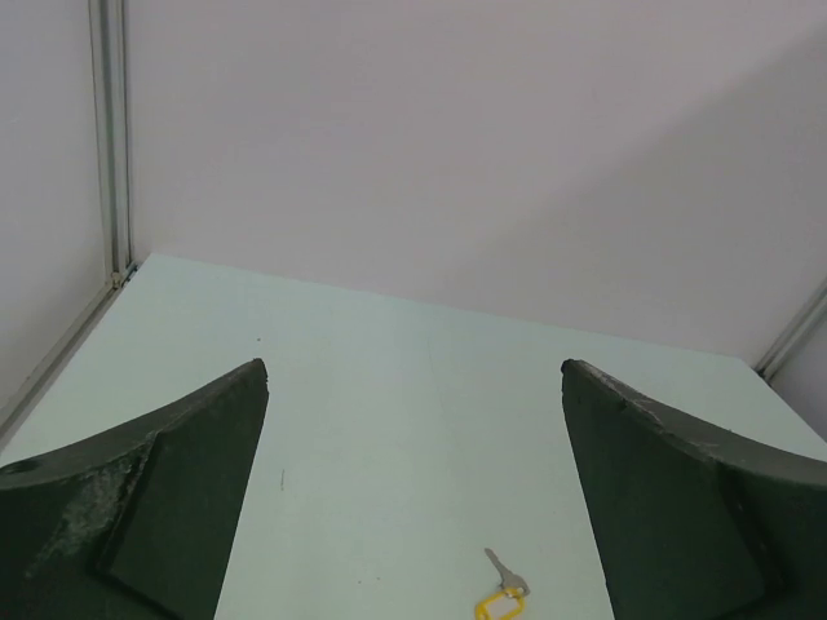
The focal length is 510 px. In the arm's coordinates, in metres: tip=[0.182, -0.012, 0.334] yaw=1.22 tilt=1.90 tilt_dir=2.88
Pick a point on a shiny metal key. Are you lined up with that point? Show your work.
Shiny metal key: pixel (509, 580)
Spot straight below the gripper: below the image
Error right in the image ≈ 0.173 m
Error up in the image ≈ 0.151 m
Image right, in the arm's axes = (cos(yaw), sin(yaw)) = (cos(1.22), sin(1.22)) = (0.344, 0.939)
Image up, in the arm's axes = (-sin(yaw), cos(yaw)) = (-0.939, 0.344)
Move = error right × image right + error up × image up = 0.173 × (0.344, 0.939) + 0.151 × (-0.939, 0.344) = (-0.082, 0.214) m
Goal = tip + move = (0.182, -0.012) + (-0.082, 0.214) = (0.100, 0.202) m
Distance to move = √((-0.082)² + 0.214²) = 0.229 m
Lined up (within 0.02 m)? 0.229 ≥ 0.02, so no
